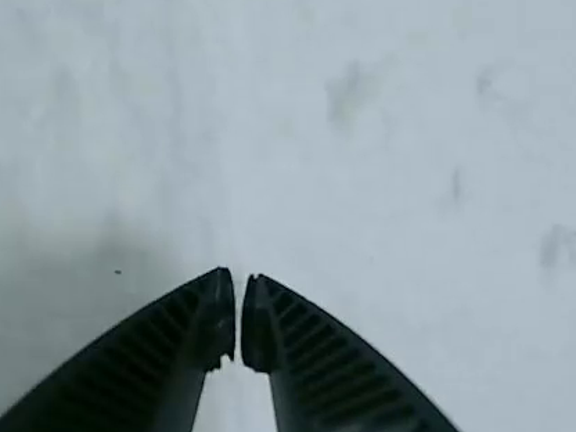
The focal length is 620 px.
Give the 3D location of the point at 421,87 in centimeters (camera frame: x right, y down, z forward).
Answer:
(4.3, -4.1, 20.2)

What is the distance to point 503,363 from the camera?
20.5 cm

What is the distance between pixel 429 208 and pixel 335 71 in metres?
0.053

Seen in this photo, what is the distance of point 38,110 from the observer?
0.503 ft

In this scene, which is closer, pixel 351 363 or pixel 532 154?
pixel 351 363

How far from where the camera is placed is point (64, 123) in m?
0.156

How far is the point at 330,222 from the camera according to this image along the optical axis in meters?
0.184

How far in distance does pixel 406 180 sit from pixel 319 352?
9.9 centimetres

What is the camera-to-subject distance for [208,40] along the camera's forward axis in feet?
0.568

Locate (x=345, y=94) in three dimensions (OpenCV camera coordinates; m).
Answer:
(0.018, -0.037, 0.190)

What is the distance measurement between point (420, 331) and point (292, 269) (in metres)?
0.047

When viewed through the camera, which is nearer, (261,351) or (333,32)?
(261,351)

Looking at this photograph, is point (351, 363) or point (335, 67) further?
point (335, 67)

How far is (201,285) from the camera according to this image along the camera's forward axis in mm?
129

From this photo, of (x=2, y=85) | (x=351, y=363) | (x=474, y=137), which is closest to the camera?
(x=351, y=363)

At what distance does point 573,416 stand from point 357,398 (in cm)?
14.9

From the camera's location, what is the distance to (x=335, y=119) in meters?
0.188

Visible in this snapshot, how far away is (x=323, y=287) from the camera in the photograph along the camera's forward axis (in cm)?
18.2

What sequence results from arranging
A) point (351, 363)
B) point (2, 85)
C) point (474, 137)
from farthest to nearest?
point (474, 137) > point (2, 85) > point (351, 363)

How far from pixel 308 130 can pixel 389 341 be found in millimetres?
67

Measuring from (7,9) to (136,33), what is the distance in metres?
0.032

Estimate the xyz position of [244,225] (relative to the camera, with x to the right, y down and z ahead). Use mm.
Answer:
(-12, 2, 173)

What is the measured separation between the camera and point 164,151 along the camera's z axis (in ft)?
0.542
